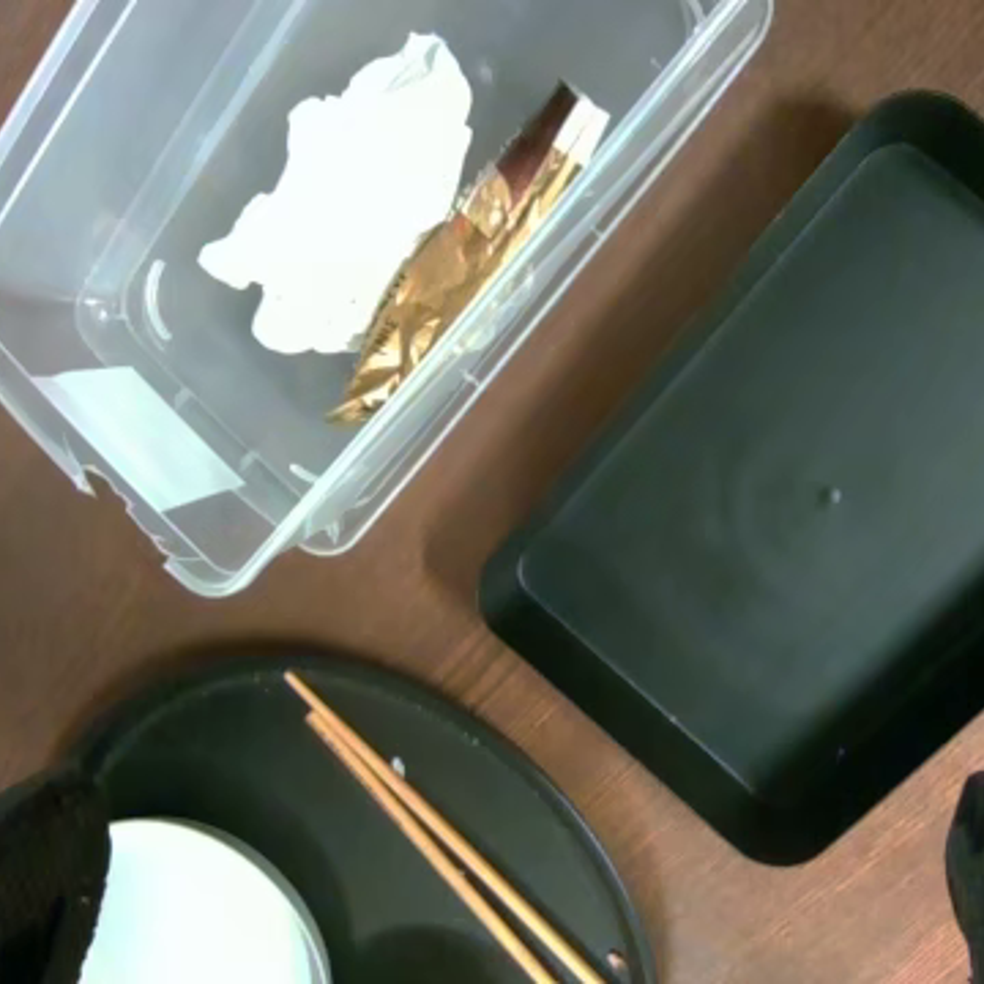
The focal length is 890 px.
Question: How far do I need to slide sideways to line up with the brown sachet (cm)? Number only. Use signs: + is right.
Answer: -2.6

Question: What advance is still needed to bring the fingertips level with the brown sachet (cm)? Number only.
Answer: 30.9

